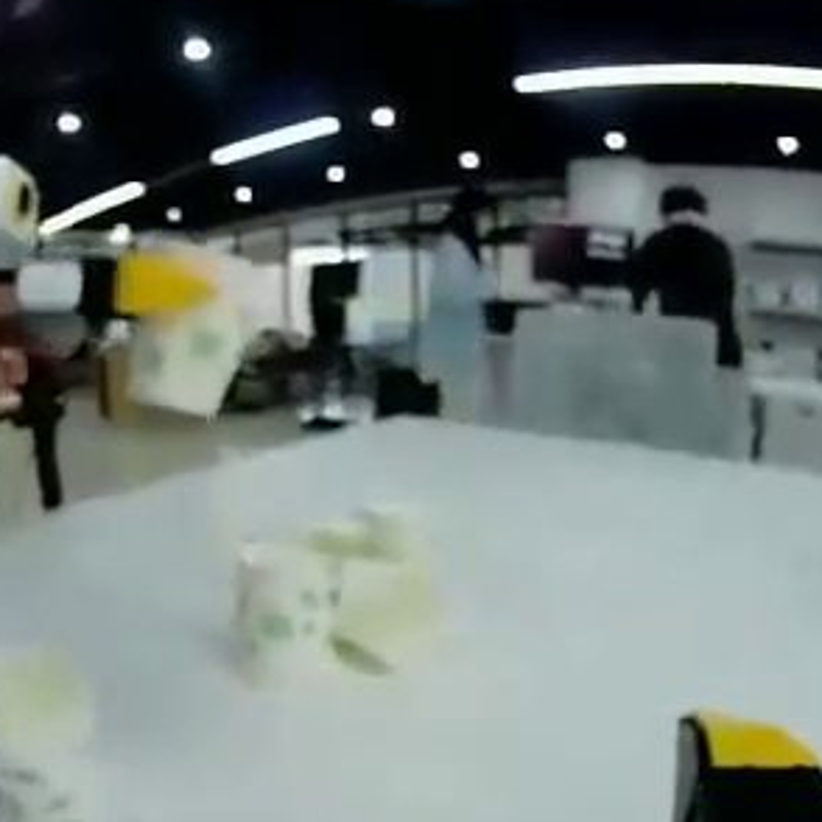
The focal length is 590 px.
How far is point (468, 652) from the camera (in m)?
0.394
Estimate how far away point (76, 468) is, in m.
3.959
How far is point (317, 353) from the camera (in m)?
5.427
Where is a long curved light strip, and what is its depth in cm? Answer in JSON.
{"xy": [622, 74], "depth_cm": 268.7}
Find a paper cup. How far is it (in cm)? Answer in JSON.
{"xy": [286, 588], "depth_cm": 34.9}
